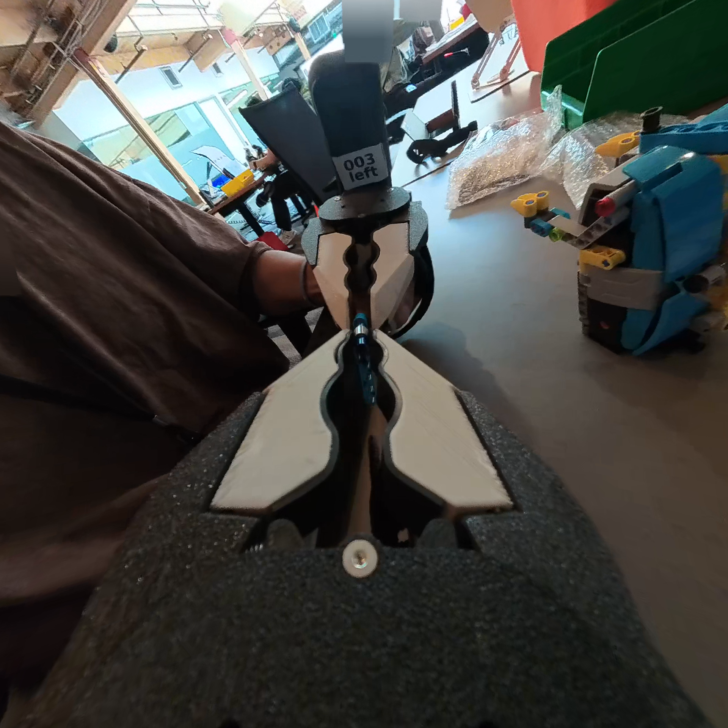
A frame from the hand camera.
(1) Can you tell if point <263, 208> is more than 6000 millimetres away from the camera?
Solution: no
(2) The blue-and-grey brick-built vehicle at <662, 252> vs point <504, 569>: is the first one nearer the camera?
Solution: no
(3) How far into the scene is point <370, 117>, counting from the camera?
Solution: 206 millimetres
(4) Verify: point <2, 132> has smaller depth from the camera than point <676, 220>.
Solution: no
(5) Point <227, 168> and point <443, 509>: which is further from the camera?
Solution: point <227, 168>
